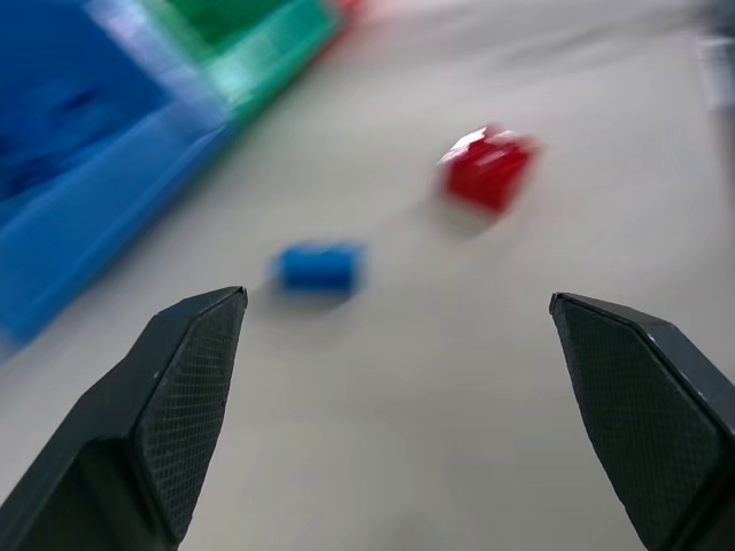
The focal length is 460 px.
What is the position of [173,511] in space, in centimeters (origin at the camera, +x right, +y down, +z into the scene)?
(-2.8, 3.4, 6.5)

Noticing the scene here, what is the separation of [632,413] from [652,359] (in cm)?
1.1

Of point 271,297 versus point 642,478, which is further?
point 271,297

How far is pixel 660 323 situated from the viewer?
75mm

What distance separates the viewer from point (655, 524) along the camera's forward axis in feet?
0.217

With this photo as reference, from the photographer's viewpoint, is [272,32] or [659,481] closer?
[659,481]

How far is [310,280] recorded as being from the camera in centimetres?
17.6

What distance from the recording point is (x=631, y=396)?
0.072 metres

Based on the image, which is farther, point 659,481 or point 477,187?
point 477,187

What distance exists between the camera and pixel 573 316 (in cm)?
9.2

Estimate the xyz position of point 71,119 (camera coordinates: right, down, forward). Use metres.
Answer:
(-0.148, -0.079, 0.224)

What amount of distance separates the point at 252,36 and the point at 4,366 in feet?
0.634

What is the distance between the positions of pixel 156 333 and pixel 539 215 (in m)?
0.179

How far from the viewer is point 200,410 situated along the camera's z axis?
7.3 centimetres

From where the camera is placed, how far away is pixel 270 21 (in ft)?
0.827

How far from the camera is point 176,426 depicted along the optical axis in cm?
6.5

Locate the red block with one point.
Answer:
(488,169)

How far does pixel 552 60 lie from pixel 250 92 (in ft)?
0.647
